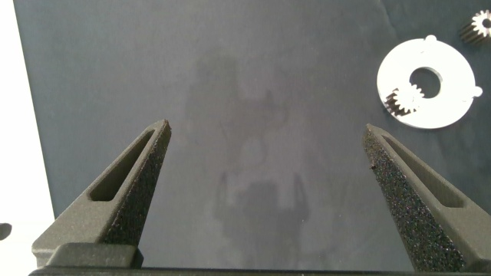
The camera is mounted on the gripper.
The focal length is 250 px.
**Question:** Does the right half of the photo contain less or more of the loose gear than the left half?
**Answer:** more

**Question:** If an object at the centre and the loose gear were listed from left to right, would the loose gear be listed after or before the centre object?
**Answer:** after

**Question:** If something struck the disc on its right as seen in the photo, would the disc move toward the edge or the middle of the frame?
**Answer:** the middle

